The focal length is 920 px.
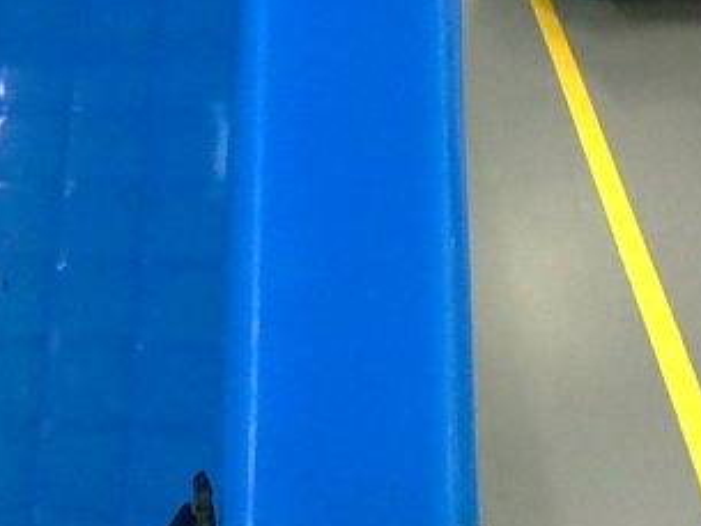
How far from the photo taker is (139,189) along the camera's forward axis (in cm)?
23.3

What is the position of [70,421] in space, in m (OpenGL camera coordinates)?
(-0.067, -0.038, -0.213)

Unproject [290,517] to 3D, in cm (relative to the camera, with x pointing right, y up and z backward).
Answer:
(-0.4, -1.9, -6.7)

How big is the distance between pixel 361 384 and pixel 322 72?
0.03m

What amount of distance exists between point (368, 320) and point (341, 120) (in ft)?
0.05

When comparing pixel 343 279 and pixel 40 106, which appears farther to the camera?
pixel 40 106

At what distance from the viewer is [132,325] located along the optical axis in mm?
222

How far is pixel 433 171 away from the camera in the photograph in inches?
2.88

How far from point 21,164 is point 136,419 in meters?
0.07

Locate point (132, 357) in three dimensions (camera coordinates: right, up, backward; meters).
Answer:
(-0.053, -0.023, -0.219)

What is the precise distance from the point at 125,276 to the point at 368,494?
16.8 cm

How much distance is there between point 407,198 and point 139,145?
176 millimetres

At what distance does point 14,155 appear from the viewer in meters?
0.23

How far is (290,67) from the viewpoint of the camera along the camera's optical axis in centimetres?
7.5

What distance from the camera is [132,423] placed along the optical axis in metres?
0.21

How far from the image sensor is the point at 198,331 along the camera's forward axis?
0.728ft

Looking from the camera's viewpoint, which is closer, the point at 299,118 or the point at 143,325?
the point at 299,118

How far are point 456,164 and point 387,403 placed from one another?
19mm

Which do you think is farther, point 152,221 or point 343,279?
point 152,221

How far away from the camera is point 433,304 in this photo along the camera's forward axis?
7.0cm

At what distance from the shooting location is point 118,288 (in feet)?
0.74
